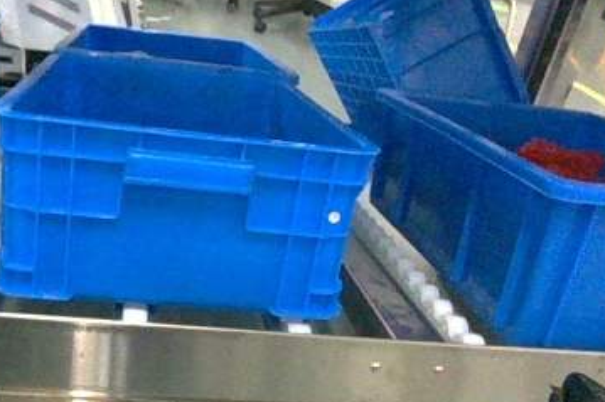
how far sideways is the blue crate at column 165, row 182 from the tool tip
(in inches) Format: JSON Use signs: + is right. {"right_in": -1.8}
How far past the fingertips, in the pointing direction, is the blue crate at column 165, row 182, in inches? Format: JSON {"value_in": 15.9}
